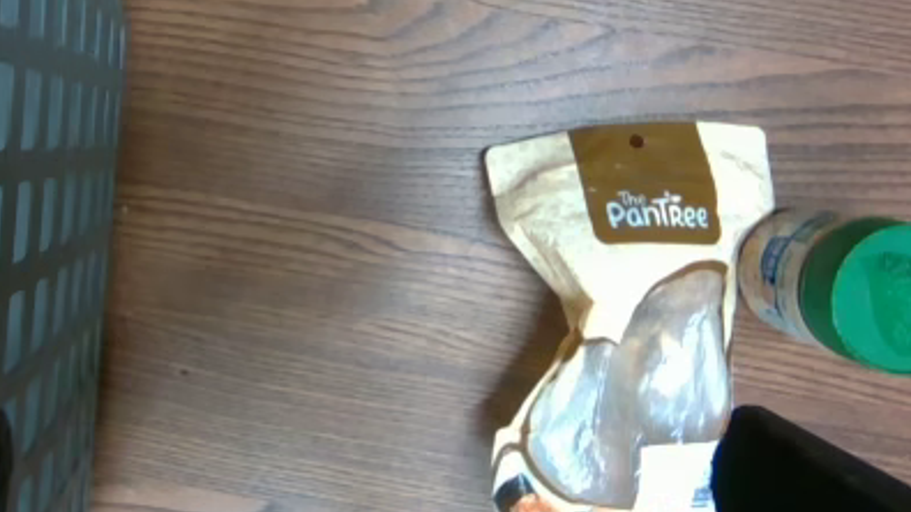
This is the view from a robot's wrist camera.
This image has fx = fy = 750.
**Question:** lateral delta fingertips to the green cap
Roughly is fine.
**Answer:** right 23 cm

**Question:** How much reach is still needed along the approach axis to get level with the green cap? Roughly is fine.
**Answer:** approximately 20 cm

